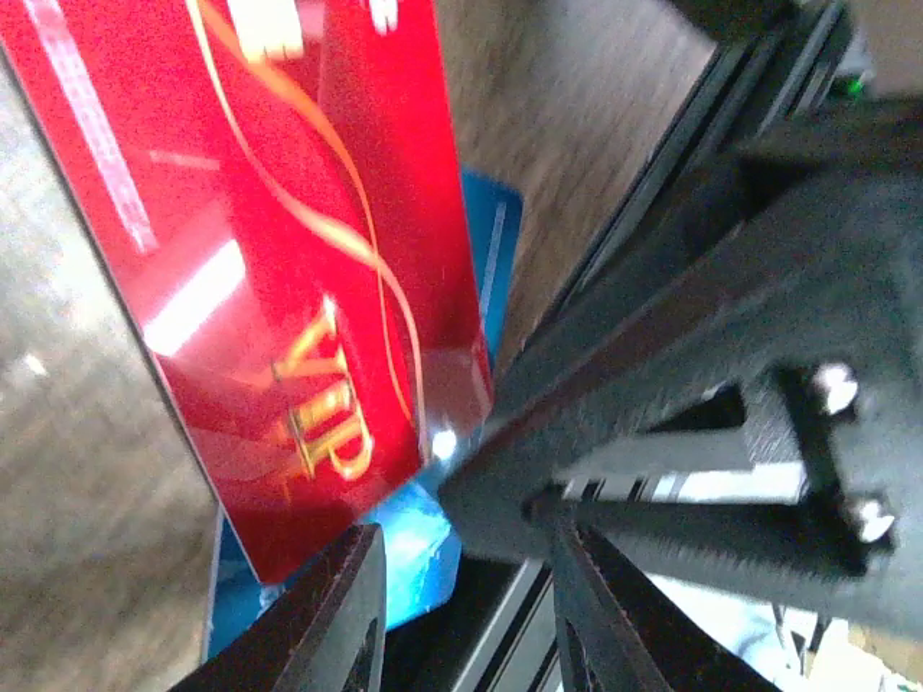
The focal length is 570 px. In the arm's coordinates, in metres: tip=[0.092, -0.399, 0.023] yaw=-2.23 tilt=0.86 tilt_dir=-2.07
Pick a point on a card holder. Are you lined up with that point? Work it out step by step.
Card holder: at (420, 554)
Where the gripper would land if it went straight down: (407, 521)
Error right in the image: about 0.003 m
Error up in the image: about -0.009 m
Image right, in the arm's axes = (cos(yaw), sin(yaw)) = (cos(-2.23), sin(-2.23)) = (-0.612, -0.790)
Image up, in the arm's axes = (-sin(yaw), cos(yaw)) = (0.790, -0.612)
Move = error right * image right + error up * image up = 0.003 * (-0.612, -0.790) + (-0.009) * (0.790, -0.612) = (-0.009, 0.003) m
Goal = tip + move = (0.092, -0.399) + (-0.009, 0.003) = (0.083, -0.396) m
Length of the move = sqrt((-0.009)^2 + 0.003^2) = 0.009 m
Lined up (within 0.02 m)? 0.009 < 0.02, so yes
